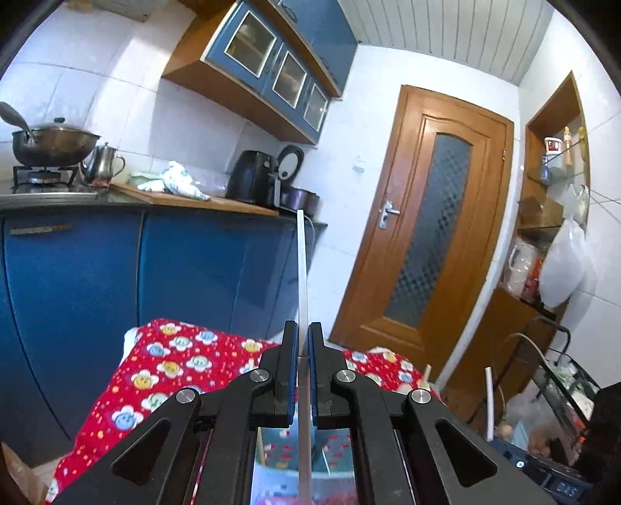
distance camera to the surface at column 256, row 309	1201 mm
camera depth of the surface at column 153, row 400	230 mm
more remote of the surface at column 320, row 284 and the surface at column 150, row 345	the surface at column 320, row 284
camera depth of the surface at column 221, row 96	913 mm
point-to-point distance the surface at column 150, row 345–the surface at column 153, row 400	117 mm
range to the surface at column 145, row 369	270 mm
distance from camera to the surface at column 325, row 103	1410 mm
